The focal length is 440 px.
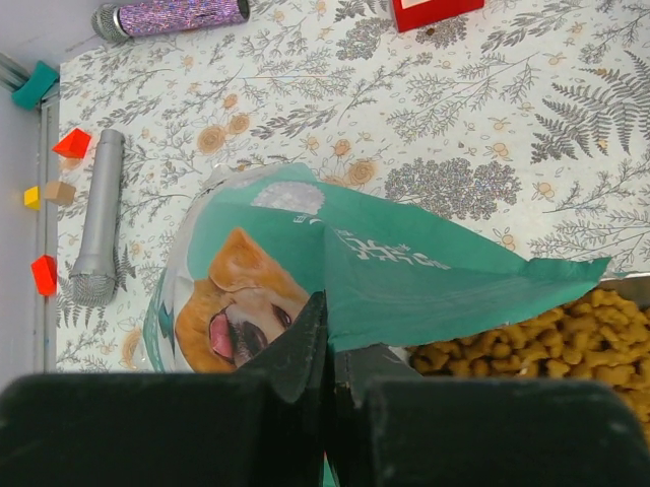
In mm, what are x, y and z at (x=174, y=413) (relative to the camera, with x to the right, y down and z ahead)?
(-11, 13, 32)

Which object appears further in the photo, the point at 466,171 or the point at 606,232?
the point at 466,171

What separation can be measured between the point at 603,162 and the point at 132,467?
0.463m

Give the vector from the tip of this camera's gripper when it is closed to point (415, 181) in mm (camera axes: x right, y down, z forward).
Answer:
(92, -85, 300)

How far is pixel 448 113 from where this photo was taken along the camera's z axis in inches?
18.05

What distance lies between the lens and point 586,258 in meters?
0.376

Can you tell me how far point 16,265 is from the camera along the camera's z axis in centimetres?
62.6

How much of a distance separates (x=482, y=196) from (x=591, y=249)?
0.106 m

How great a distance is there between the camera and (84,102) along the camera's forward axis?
25.63 inches

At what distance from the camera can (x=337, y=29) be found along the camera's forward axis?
1.763 ft

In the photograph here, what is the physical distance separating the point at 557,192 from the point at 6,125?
0.772 m

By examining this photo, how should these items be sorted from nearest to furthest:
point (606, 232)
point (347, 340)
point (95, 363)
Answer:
point (347, 340) → point (606, 232) → point (95, 363)

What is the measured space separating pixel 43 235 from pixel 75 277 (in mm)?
182

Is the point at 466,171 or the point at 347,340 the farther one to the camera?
the point at 466,171

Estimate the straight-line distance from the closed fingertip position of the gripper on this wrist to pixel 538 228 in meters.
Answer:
0.317

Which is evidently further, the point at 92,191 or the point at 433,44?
the point at 92,191

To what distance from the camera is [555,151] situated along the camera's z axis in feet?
1.350

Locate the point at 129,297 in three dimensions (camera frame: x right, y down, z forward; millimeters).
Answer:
(-232, 65, 524)

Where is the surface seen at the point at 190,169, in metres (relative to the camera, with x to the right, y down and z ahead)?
(-0.167, -0.092, 0.549)

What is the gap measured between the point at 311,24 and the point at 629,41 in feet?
1.157

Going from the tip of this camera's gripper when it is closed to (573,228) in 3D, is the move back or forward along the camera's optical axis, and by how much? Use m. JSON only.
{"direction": "forward", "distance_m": 0.238}

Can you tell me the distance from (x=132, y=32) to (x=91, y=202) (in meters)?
0.263

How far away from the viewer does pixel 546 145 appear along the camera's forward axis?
41.6cm

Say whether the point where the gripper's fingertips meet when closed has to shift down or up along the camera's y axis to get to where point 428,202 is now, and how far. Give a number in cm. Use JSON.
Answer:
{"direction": "up", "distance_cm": 6.2}

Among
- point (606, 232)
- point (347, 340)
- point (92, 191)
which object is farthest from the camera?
point (92, 191)

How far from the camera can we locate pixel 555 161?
0.409 m

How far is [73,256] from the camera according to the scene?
57.1 centimetres
